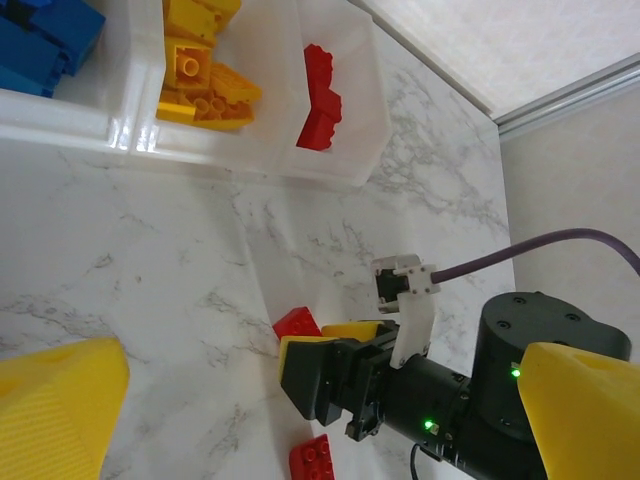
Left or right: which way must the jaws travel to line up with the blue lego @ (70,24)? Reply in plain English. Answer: The blue lego @ (70,24) lies to the gripper's left.
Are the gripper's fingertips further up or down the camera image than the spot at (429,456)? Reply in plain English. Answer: In the camera image, the gripper's fingertips appear further up.
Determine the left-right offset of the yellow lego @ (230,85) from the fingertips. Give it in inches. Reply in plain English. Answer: The lateral move that lines the hand up with the yellow lego @ (230,85) is 3 inches to the left.
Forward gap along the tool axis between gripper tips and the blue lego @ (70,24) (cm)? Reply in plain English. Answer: The forward offset of the blue lego @ (70,24) from the gripper's fingertips along the gripper's axis is 23 centimeters.
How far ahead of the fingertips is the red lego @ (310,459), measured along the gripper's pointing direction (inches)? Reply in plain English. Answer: To be level with the red lego @ (310,459), the gripper must still advance 5 inches.
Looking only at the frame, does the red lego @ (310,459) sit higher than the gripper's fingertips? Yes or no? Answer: No.
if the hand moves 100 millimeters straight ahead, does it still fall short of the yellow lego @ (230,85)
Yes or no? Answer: Yes.
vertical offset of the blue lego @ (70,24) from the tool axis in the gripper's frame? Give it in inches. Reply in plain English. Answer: For the arm to point straight at the blue lego @ (70,24), its up/down shift in the tool frame is 3 inches up.
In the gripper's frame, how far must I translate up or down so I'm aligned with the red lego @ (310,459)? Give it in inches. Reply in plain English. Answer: In the end effector's frame, the vertical correction needed to align with the red lego @ (310,459) is 10 inches down.
